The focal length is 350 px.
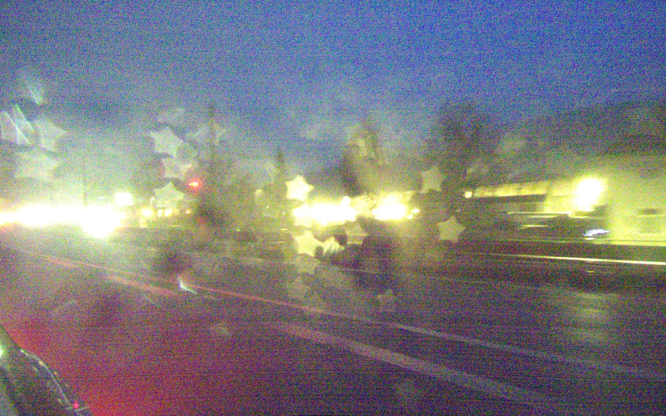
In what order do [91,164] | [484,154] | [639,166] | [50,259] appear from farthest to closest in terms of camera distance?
1. [91,164]
2. [484,154]
3. [639,166]
4. [50,259]

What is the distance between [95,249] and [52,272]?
7.18 metres

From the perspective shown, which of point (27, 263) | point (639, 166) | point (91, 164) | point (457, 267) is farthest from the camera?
point (91, 164)

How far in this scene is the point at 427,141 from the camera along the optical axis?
158 ft

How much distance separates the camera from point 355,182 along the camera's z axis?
156ft

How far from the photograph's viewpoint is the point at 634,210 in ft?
89.1

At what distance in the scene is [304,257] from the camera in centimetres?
1143

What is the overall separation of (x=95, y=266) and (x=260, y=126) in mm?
10021

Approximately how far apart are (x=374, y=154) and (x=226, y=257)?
37.3 m

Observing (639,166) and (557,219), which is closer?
(639,166)

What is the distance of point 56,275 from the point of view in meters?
8.69

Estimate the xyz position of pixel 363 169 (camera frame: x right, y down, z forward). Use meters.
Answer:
(4.73, -4.84, 46.40)

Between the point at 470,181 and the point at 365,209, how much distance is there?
50.6 feet

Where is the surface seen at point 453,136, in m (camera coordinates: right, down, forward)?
(17.84, -9.74, 49.11)

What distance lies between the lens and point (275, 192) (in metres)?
65.2

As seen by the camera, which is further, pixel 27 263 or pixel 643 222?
pixel 643 222

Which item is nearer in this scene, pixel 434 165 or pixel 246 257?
pixel 246 257

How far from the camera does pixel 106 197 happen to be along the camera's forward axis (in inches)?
2073

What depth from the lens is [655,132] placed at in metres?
27.0

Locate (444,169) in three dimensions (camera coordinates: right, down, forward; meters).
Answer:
(16.76, -5.20, 49.64)

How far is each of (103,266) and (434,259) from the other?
30.7 feet

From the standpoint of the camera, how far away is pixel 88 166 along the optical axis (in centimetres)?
5131

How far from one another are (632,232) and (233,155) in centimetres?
3223
